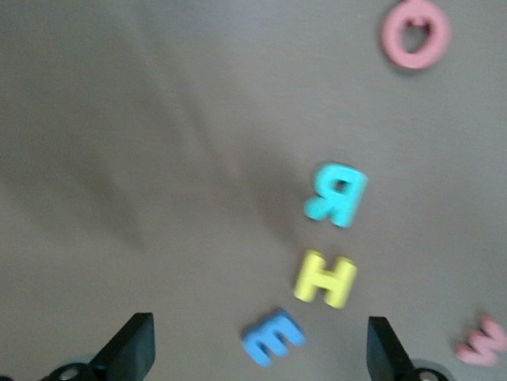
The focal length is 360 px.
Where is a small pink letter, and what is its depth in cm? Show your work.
Location: (415, 10)
Edges: (389, 13), (445, 48)
Size in the image = √((445 − 389)² + (48 − 13)²) = 66 px
Actual size ≈ 3.5 cm
Distance = focal length × actual size ÷ size in the image = 360 × 3.5 ÷ 66 = 19.1 cm
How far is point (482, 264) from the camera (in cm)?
23.7
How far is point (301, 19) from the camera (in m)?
0.188
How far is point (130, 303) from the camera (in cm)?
22.9
